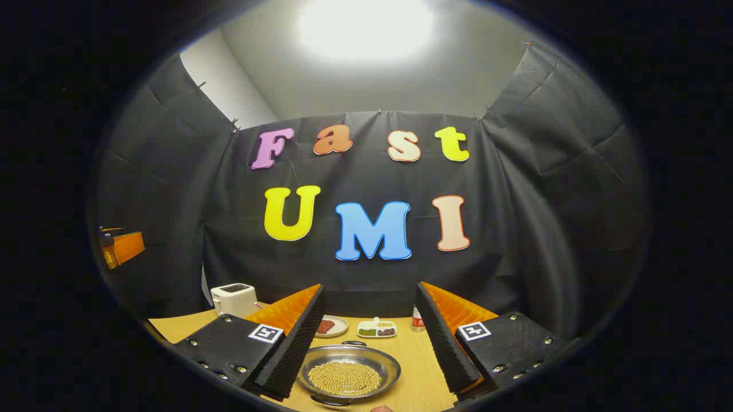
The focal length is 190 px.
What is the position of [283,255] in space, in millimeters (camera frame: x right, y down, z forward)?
(-434, 263, 852)

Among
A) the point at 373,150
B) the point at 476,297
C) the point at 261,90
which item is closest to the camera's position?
the point at 476,297

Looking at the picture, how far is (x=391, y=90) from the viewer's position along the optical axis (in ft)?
6.913

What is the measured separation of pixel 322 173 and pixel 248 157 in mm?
623

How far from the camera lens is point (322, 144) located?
1008mm

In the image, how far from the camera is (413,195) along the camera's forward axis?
2.890ft

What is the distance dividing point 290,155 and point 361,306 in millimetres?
1029

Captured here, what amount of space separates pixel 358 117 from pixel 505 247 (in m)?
1.218

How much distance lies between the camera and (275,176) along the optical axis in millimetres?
975

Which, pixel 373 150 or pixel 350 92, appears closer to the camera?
pixel 373 150

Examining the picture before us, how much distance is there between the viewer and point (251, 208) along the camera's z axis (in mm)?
929

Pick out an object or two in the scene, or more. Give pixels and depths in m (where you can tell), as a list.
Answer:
- small plate (331,326): 0.624 m
- divided dish (377,329): 0.603 m
- pot (348,371)

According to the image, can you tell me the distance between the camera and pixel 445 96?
2047mm

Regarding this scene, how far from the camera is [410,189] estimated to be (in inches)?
35.04

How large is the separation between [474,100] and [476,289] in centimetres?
285.4

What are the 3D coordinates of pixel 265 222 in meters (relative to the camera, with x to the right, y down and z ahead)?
(-0.561, 0.077, 0.900)

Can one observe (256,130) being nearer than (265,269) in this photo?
No

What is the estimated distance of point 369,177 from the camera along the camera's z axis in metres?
0.923
